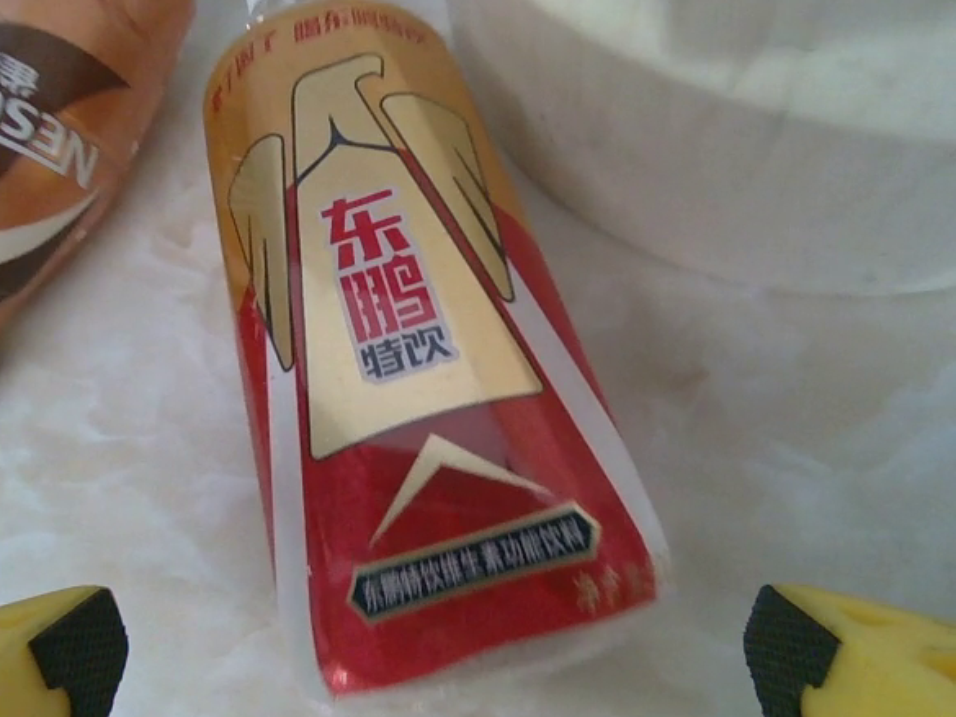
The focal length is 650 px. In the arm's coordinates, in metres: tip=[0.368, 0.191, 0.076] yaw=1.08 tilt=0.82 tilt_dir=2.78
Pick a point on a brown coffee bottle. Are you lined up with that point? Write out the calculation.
Brown coffee bottle: pixel (25, 157)
Where the gripper would land if lowered straight down: (438, 618)
Error right in the image ≈ -0.104 m
Error up in the image ≈ 0.106 m
Image right, in the arm's axes = (cos(yaw), sin(yaw)) = (cos(1.08), sin(1.08)) = (0.471, 0.882)
Image up, in the arm's axes = (-sin(yaw), cos(yaw)) = (-0.882, 0.471)
Move = error right × image right + error up × image up = -0.104 × (0.471, 0.882) + 0.106 × (-0.882, 0.471) = (-0.142, -0.042) m
Target = tip + move = (0.368, 0.191) + (-0.142, -0.042) = (0.226, 0.149) m
Distance to move = √((-0.142)² + (-0.042)²) = 0.148 m
Lined up (within 0.02 m)? 0.148 ≥ 0.02, so no
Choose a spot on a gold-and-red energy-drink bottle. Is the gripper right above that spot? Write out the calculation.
Gold-and-red energy-drink bottle: pixel (401, 386)
Where the gripper would land if lowered straight down: (438, 618)
Error right in the image ≈ -0.005 m
Error up in the image ≈ 0.036 m
Image right, in the arm's axes = (cos(yaw), sin(yaw)) = (cos(1.08), sin(1.08)) = (0.471, 0.882)
Image up, in the arm's axes = (-sin(yaw), cos(yaw)) = (-0.882, 0.471)
Move = error right × image right + error up × image up = -0.005 × (0.471, 0.882) + 0.036 × (-0.882, 0.471) = (-0.034, 0.013) m
Target = tip + move = (0.368, 0.191) + (-0.034, 0.013) = (0.334, 0.204) m
Distance to move = √((-0.034)² + 0.013²) = 0.036 m
Lined up (within 0.02 m)? 0.036 ≥ 0.02, so no
